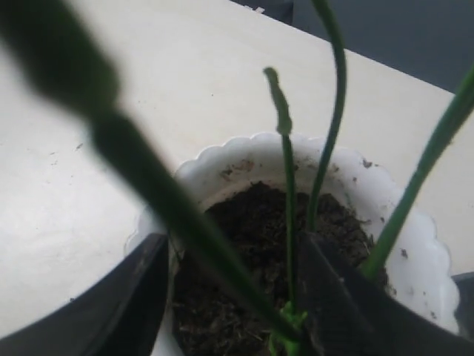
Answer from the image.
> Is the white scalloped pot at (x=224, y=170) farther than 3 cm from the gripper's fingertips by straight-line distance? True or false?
True
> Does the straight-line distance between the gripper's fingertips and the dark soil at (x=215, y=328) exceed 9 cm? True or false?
False
